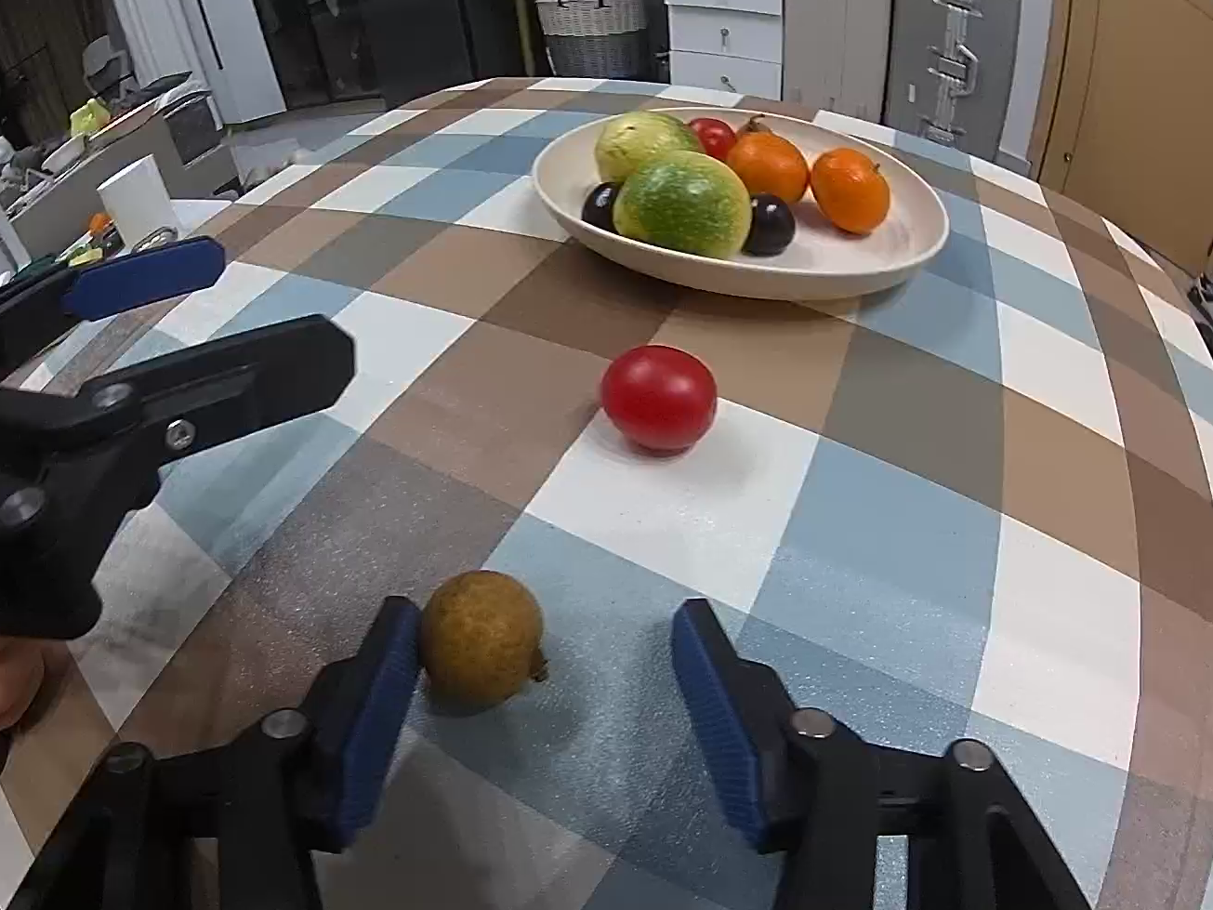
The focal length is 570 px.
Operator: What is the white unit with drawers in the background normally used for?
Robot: It is normally used for storing things.
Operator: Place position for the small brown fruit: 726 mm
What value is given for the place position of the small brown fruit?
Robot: The place position given for the small brown fruit is 726 mm.
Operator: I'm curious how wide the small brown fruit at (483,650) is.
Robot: ~2.6 cm
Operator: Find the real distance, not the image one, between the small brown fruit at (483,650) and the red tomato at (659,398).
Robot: ~7.5 cm
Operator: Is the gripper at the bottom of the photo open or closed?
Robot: Open
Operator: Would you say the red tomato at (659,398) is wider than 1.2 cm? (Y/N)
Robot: Y
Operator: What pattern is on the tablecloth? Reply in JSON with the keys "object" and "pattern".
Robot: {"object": "tablecloth", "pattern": "checked"}
